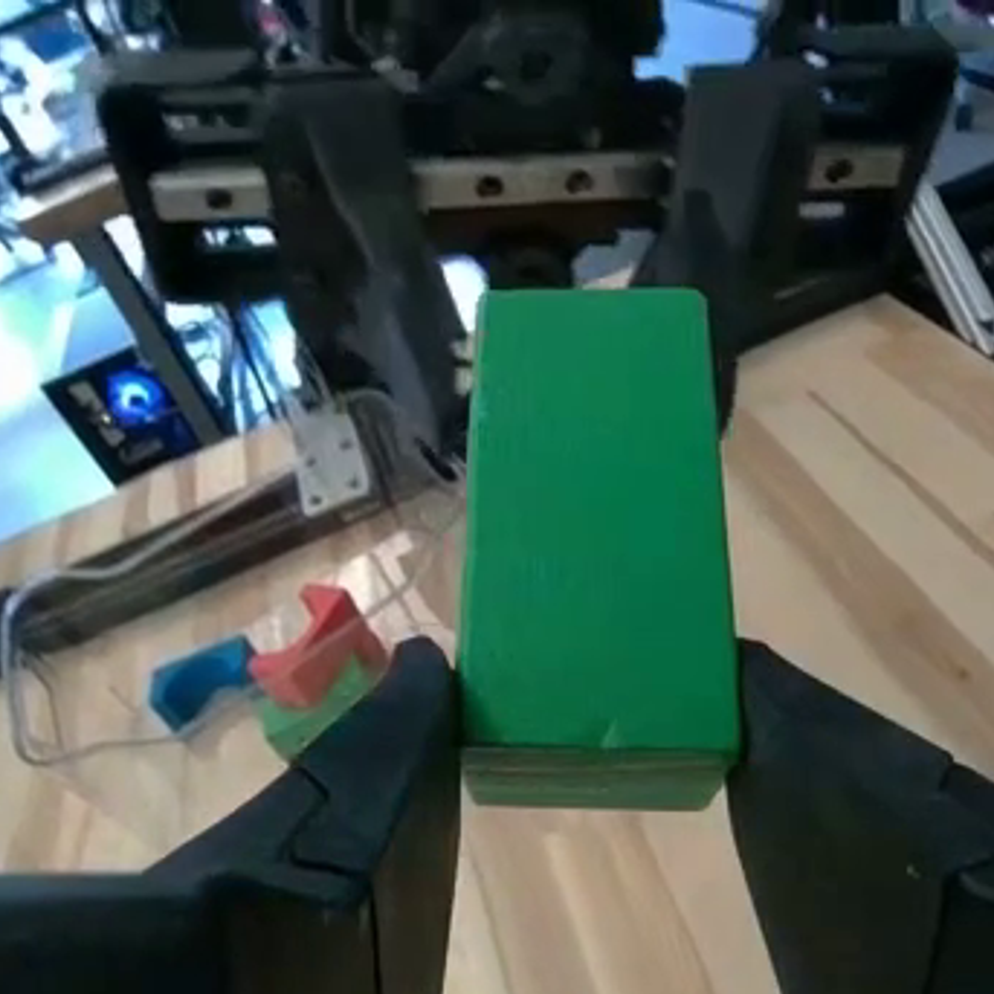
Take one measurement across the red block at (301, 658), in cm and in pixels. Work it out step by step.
Real size: about 6.2 cm
Endpoints: (262, 685), (360, 618)
Size in pixels = sqrt((360 - 262)^2 + (685 - 618)^2) = 119 px
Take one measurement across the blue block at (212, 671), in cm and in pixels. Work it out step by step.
Real size: about 6.4 cm
Endpoints: (155, 708), (251, 648)
Size in pixels = sqrt((251 - 155)^2 + (708 - 648)^2) = 113 px
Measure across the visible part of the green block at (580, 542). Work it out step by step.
Real size: about 2.9 cm
Endpoints: (468, 545), (726, 540)
Size in pixels = sqrt((726 - 468)^2 + (545 - 540)^2) = 258 px
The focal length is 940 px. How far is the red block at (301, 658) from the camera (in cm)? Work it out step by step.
Depth = focal length * real size / size in pixels = 940 * 6.2 / 119 = 49.0 cm
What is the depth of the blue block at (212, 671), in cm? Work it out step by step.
Depth = focal length * real size / size in pixels = 940 * 6.4 / 113 = 53.2 cm
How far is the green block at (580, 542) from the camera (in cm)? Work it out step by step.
Depth = focal length * real size / size in pixels = 940 * 2.9 / 258 = 10.6 cm
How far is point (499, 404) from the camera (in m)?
0.11
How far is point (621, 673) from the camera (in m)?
0.10
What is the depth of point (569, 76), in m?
0.21
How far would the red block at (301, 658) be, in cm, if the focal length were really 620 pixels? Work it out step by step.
Depth = focal length * real size / size in pixels = 620 * 6.2 / 119 = 32.3 cm
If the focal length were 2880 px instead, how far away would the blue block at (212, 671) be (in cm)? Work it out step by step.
Depth = focal length * real size / size in pixels = 2880 * 6.4 / 113 = 163.1 cm
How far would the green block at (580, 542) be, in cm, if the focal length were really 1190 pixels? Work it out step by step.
Depth = focal length * real size / size in pixels = 1190 * 2.9 / 258 = 13.4 cm
